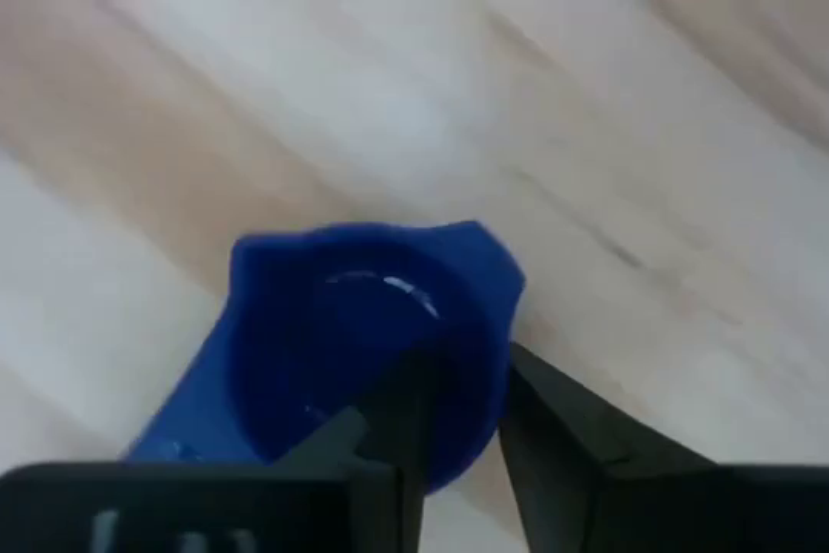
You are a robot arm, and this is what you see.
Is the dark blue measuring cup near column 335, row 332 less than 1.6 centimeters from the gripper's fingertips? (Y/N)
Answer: N.
